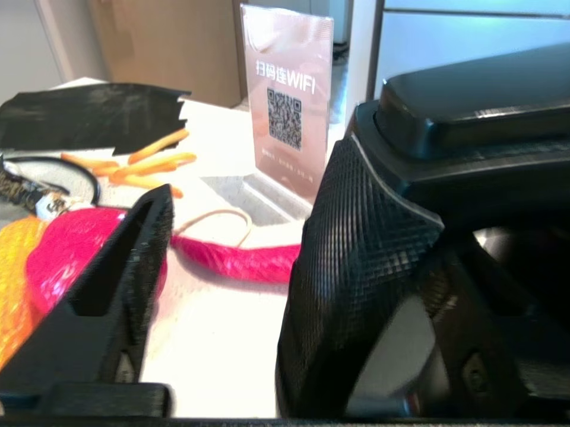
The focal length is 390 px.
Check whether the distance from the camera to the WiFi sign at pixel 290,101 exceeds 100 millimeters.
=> yes
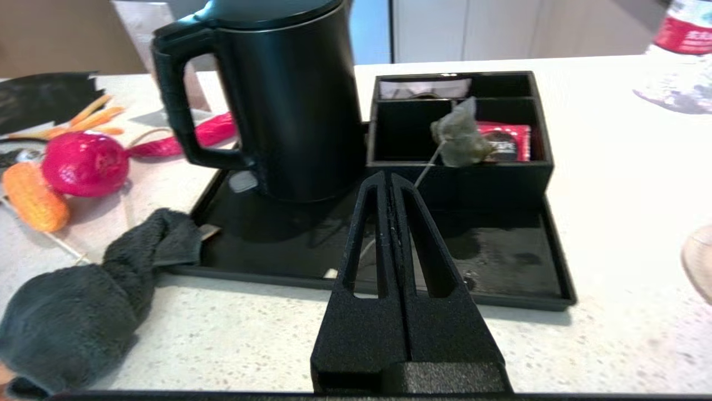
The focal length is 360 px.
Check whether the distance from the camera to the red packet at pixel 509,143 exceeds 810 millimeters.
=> no
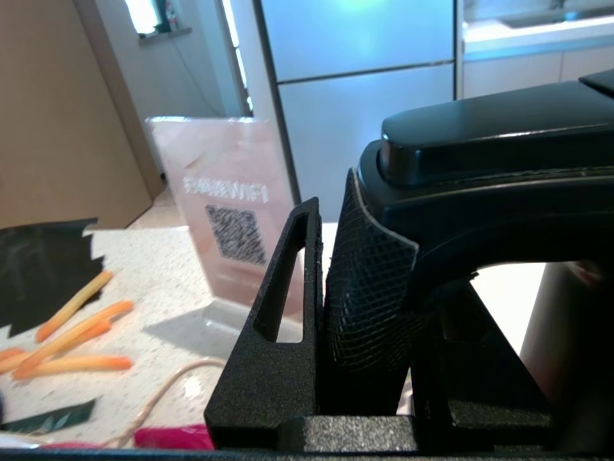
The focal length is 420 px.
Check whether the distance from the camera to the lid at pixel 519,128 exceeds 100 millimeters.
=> no
